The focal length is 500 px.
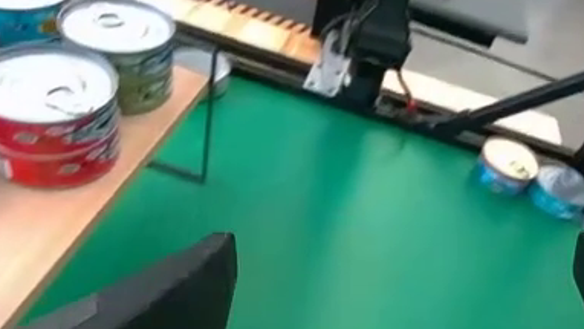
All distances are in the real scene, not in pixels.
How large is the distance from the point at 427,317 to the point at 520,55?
2982 mm

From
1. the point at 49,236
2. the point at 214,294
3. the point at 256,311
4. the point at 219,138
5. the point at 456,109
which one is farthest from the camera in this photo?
the point at 456,109

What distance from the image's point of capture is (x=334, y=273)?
1.749 ft

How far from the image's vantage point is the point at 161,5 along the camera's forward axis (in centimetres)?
85.7

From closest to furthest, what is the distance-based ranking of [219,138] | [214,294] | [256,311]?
[214,294] < [256,311] < [219,138]

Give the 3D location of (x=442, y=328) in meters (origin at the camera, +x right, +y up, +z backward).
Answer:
(0.158, -0.172, -0.502)

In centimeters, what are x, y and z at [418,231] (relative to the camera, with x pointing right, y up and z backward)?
(15.6, -8.3, -59.5)

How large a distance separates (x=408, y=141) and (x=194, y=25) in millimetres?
395

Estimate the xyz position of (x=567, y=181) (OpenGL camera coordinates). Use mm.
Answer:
(400, -25, -668)

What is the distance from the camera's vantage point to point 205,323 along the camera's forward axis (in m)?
0.09

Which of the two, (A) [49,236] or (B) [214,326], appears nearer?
(B) [214,326]

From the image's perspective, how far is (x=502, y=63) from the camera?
2.90 meters

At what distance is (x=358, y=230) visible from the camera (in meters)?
0.58

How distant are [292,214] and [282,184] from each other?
49mm

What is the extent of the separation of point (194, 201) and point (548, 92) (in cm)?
47.9

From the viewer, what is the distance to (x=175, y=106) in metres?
0.46

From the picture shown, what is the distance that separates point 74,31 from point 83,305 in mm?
378

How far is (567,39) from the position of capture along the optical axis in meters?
3.39

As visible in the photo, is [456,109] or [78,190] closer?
[78,190]

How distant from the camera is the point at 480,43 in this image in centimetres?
99.3

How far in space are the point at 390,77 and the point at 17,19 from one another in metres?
0.53

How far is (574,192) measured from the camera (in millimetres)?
656

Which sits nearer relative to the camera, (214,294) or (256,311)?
(214,294)
